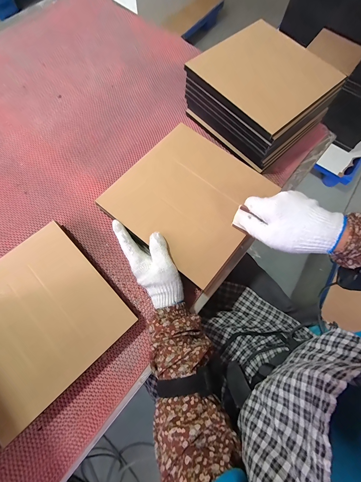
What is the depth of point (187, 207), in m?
0.397
